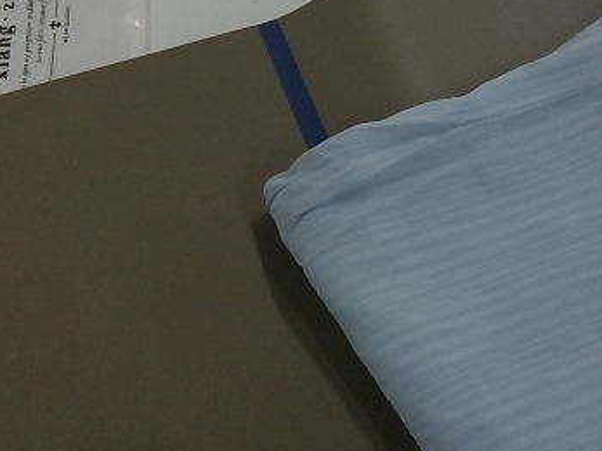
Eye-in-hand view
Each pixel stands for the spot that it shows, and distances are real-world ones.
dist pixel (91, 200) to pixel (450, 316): 0.15 metres
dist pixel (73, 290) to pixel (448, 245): 0.15 metres
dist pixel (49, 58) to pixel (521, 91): 0.31 metres
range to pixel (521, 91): 0.34 metres
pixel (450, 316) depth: 0.29 metres
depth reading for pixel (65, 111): 0.36 metres
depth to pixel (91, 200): 0.34 metres
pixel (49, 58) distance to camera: 0.51 metres
